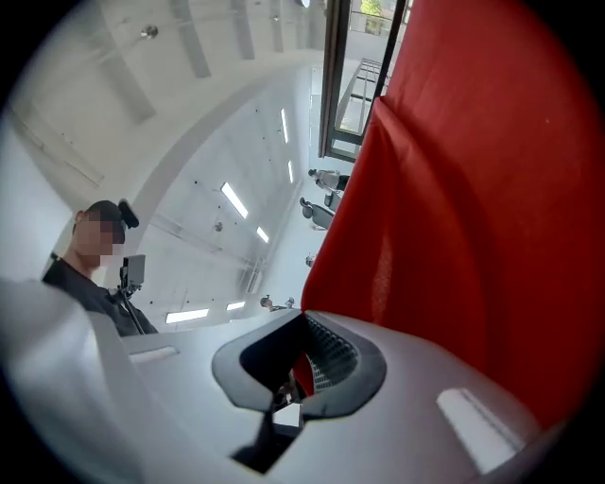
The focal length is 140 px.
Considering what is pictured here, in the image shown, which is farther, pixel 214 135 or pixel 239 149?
pixel 239 149

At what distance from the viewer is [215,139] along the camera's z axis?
2650 mm

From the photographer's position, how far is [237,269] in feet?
16.943

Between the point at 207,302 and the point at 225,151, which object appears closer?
the point at 225,151

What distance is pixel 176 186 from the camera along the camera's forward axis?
2166 millimetres

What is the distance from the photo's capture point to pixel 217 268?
4.068 meters

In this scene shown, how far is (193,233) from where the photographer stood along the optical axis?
294.4 cm

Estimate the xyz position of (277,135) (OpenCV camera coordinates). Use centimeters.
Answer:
(-106.7, -436.8, 512.7)

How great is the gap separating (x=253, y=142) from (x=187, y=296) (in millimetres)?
5008

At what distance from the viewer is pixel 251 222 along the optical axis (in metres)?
5.605

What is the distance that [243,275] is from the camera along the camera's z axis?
18.581 feet

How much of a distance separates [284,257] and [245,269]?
5.734ft

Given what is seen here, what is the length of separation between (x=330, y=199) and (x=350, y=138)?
2.491m

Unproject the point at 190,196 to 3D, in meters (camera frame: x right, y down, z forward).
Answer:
(-2.455, -0.973, 2.580)

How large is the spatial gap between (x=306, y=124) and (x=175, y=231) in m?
5.645

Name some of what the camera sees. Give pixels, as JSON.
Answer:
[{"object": "red cloth", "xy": [472, 189]}]

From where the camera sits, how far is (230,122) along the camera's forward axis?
9.256 ft

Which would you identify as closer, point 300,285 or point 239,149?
point 239,149
